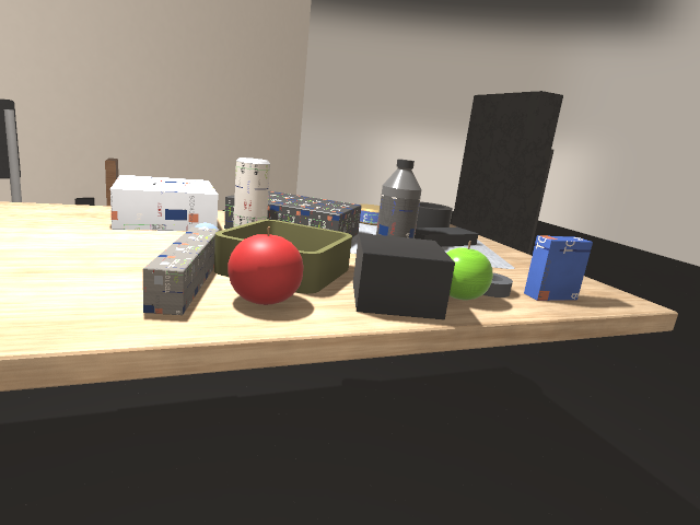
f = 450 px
camera range to the bottle at pixel <399, 202>	771mm
the can at pixel <251, 190> depth (from camera)	698mm
more distant of the surface at <467, 512> / the surface at <48, 375>	the surface at <467, 512>
3D distance between the can at pixel <251, 190> and the bottle at pixel <399, 202>	251mm
the box at pixel <162, 203> distance from lens	738mm
camera-to-surface at <520, 97> distance	2495mm
camera proximity the surface at <221, 264> vs the surface at <247, 277>	the surface at <247, 277>
